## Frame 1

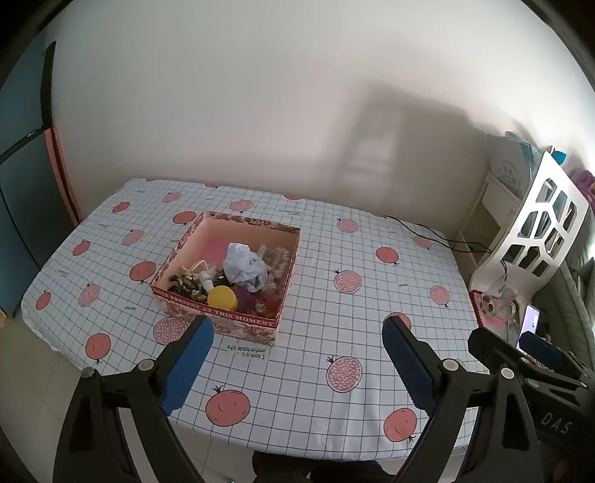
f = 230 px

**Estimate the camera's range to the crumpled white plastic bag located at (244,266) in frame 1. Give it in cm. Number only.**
41.8

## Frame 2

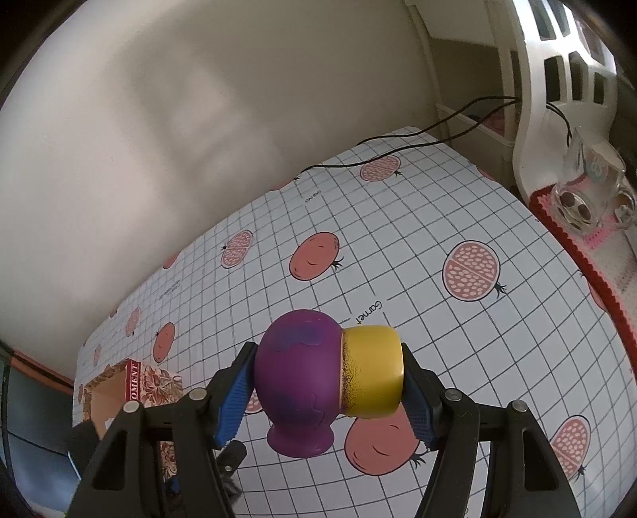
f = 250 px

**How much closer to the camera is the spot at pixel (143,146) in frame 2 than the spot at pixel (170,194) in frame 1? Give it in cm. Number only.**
38.7

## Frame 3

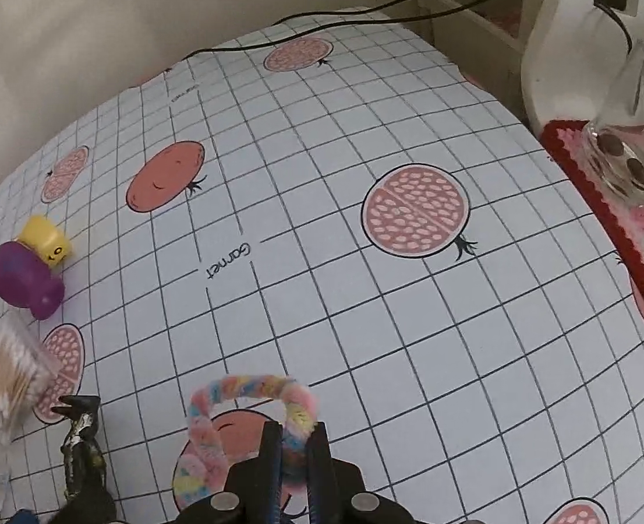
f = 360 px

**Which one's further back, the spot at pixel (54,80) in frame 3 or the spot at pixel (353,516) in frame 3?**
spot at pixel (54,80) in frame 3

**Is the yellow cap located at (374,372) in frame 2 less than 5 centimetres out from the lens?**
no

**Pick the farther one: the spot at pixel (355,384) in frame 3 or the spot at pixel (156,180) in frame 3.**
spot at pixel (156,180) in frame 3

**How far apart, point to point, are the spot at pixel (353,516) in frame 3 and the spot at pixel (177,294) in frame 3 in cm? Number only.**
16.9

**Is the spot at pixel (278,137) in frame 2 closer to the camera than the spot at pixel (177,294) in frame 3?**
no

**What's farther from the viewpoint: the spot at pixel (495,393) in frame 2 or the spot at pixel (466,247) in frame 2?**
spot at pixel (466,247) in frame 2

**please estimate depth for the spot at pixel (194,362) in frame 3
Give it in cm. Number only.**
17.9

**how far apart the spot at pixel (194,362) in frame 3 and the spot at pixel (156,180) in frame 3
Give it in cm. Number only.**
15.1

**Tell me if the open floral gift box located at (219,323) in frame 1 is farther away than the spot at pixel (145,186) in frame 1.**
no

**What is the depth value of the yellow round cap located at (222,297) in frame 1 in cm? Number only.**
34.4

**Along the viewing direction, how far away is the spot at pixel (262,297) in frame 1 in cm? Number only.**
41.8

